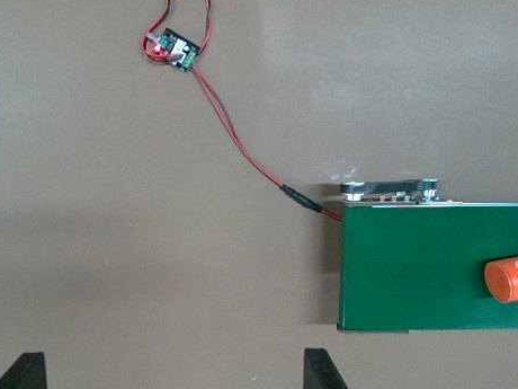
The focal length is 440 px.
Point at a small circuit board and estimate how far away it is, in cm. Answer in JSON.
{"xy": [180, 50], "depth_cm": 53.4}
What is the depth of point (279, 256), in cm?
57.6
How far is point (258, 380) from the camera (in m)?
0.599
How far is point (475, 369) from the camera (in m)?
0.589
